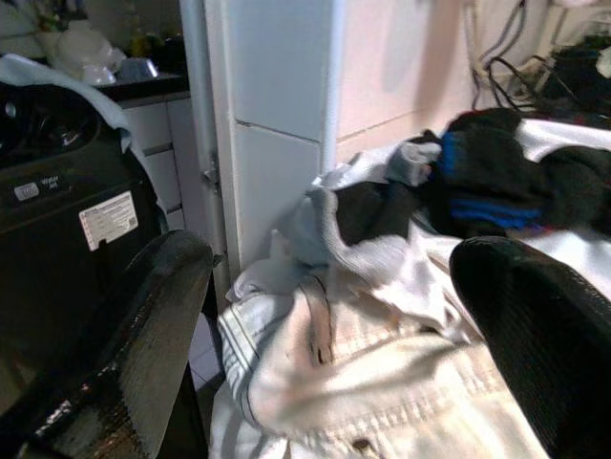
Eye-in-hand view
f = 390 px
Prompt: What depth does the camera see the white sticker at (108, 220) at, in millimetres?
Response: About 441 millimetres from the camera.

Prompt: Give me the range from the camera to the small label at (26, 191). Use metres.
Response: Depth: 0.368 metres.

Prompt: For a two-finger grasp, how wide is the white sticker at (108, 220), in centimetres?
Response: About 6.0 centimetres, judging by the image.

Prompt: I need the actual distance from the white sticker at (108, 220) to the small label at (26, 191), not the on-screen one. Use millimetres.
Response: Around 88 millimetres, point to point.

